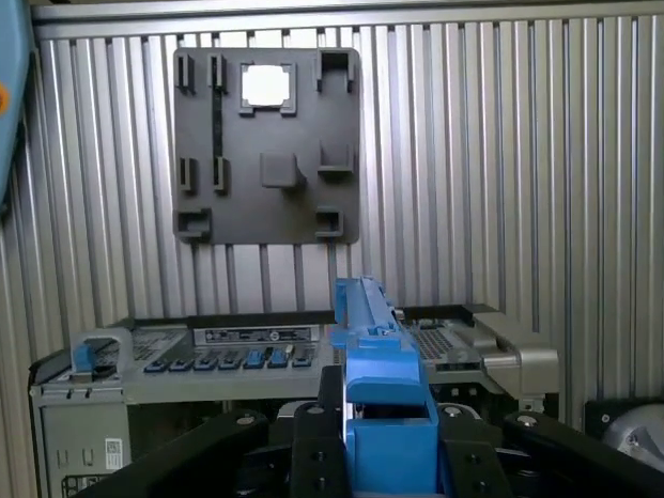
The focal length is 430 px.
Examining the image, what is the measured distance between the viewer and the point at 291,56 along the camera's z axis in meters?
0.470

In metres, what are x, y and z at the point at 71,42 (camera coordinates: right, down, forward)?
(-0.297, -0.235, 0.479)

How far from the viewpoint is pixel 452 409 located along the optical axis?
115 mm

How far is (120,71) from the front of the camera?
47.8 centimetres

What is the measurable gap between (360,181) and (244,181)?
0.132m

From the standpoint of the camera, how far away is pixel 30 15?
46.4 centimetres

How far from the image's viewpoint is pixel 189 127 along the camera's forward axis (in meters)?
0.468

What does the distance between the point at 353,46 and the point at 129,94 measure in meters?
0.260

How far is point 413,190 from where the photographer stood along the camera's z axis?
0.489m

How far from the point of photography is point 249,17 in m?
0.479

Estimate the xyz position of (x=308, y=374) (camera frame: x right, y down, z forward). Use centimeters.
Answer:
(-1.8, 9.8, 32.8)

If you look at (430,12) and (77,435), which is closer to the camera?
(77,435)

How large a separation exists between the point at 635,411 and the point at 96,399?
582mm

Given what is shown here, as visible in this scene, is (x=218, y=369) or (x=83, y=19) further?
(x=83, y=19)

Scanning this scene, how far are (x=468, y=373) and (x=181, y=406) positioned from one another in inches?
11.52

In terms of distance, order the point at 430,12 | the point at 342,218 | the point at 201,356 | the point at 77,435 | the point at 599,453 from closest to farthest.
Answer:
1. the point at 599,453
2. the point at 77,435
3. the point at 201,356
4. the point at 342,218
5. the point at 430,12

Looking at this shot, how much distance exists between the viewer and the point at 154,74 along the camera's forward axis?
0.478 metres

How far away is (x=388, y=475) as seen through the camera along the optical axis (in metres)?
0.099

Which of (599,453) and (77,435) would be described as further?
(77,435)

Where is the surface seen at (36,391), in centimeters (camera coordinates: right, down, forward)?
(-22.7, 11.0, 32.3)

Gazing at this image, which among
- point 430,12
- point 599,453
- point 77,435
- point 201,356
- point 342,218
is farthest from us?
point 430,12

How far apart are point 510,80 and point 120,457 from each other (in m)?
0.543

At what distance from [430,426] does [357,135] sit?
0.413 meters
